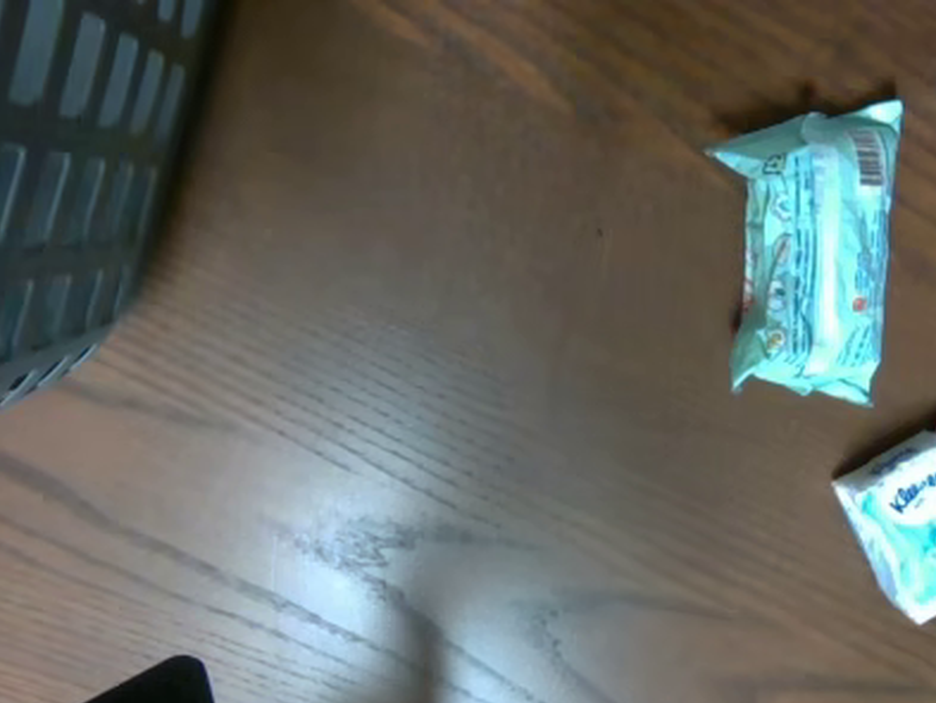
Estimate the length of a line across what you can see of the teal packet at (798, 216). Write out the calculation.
Physical size ~ 10.8 cm
Edge pixels: (783, 385), (808, 114)
Apparent size = sqrt((808 - 783)**2 + (385 - 114)**2) = 272 px
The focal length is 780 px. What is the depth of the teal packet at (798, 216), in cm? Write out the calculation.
Distance from the camera = focal length * physical size / apparent size = 780 * 10.8 / 272 = 31.0 cm
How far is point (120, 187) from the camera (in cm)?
24.7
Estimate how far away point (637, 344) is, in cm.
34.6
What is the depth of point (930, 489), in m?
0.340
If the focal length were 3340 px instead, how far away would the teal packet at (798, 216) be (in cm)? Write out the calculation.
Distance from the camera = focal length * physical size / apparent size = 3340 * 10.8 / 272 = 132.6 cm
